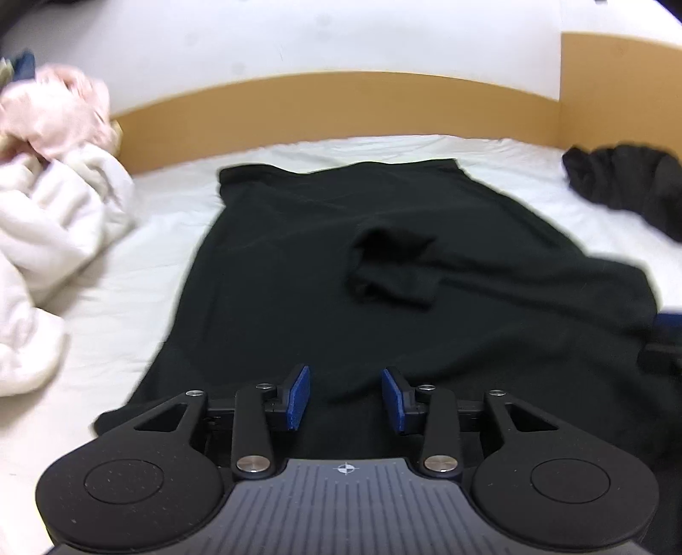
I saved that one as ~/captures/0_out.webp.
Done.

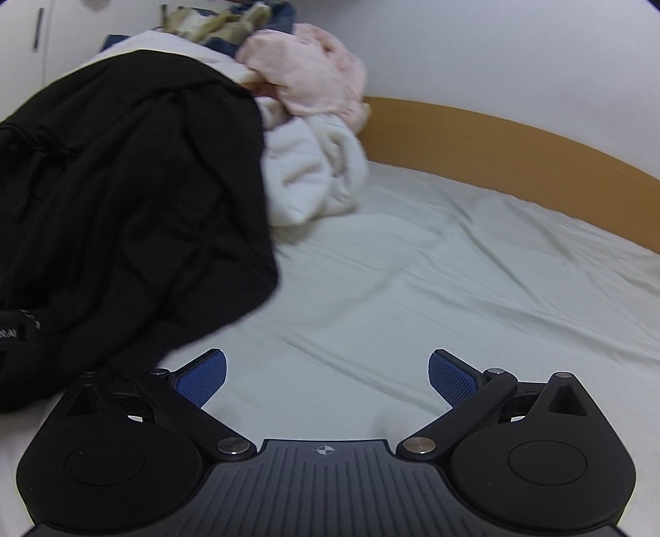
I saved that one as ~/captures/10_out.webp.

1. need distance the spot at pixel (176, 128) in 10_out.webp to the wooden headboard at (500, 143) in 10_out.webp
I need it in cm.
79.9 centimeters
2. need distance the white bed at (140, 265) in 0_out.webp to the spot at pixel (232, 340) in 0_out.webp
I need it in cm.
21.7 centimeters
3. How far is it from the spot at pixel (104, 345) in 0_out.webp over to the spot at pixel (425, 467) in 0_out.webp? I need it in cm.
29.5 centimeters
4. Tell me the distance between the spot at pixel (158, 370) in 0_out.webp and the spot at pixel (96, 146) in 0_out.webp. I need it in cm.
43.5 centimeters
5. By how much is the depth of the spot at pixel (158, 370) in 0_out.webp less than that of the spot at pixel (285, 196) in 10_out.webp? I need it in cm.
17.4 centimeters
